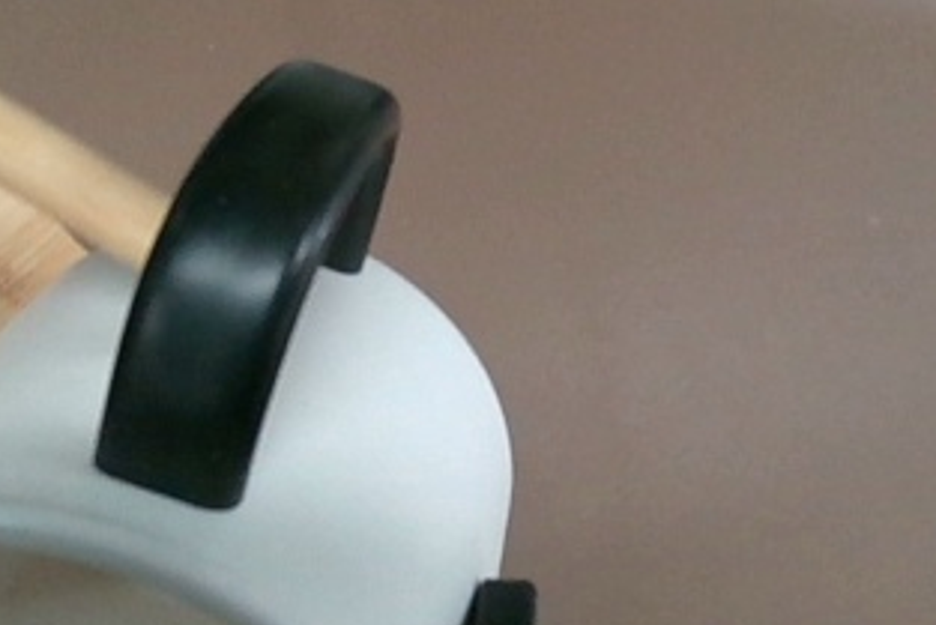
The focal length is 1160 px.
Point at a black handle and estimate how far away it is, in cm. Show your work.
Location: (279, 198)
Endpoints: (140, 486), (346, 74)
Size in pixels = √((346 - 140)² + (486 - 74)²) = 461 px
Physical size ≈ 5.2 cm
Depth = focal length × physical size / size in pixels = 1160 × 5.2 / 461 = 13.1 cm
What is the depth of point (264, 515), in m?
0.132
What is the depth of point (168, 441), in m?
0.123
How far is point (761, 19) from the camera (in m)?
0.638
